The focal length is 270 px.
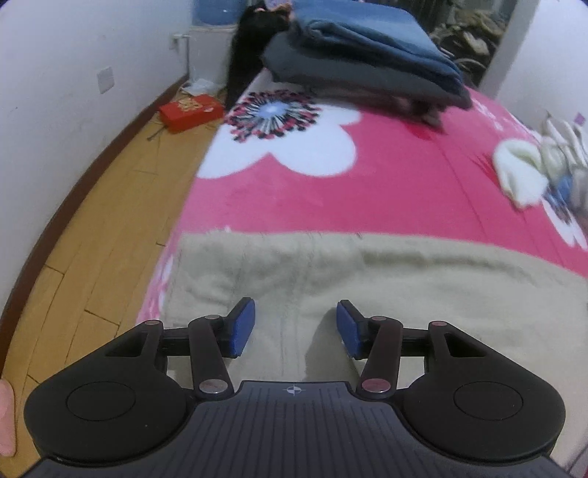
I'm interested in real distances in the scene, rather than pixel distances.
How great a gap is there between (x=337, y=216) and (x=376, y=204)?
0.042 metres

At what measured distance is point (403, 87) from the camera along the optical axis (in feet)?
1.020

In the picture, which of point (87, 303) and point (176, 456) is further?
point (87, 303)

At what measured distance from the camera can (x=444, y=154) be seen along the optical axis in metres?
0.323

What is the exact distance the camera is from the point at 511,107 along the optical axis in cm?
125.6

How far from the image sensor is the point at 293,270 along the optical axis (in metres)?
0.154

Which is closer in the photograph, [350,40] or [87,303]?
[350,40]

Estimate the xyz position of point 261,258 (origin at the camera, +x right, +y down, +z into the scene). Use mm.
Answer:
(-19, 9, 152)

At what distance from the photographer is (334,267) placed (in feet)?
0.523

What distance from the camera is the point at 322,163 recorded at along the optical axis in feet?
0.856

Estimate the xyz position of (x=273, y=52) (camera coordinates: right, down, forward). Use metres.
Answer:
(-0.030, -0.258, 0.309)

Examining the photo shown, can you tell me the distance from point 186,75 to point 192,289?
5.011ft

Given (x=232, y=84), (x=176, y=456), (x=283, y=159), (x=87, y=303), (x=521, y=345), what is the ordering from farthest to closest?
1. (x=232, y=84)
2. (x=87, y=303)
3. (x=283, y=159)
4. (x=521, y=345)
5. (x=176, y=456)

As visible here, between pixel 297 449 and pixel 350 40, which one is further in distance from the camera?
pixel 350 40

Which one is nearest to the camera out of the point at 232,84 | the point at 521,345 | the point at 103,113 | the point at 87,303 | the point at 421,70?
the point at 521,345

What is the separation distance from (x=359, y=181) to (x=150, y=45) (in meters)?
1.184

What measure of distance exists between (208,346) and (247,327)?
1.67 inches

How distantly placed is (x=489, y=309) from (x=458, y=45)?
7.390 ft

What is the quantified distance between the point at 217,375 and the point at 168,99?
1434 millimetres

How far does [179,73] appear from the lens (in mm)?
1150

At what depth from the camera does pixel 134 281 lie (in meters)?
0.646

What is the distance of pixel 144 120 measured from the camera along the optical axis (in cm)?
100.9

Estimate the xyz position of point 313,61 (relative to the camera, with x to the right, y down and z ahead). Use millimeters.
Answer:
(23, -235, 301)
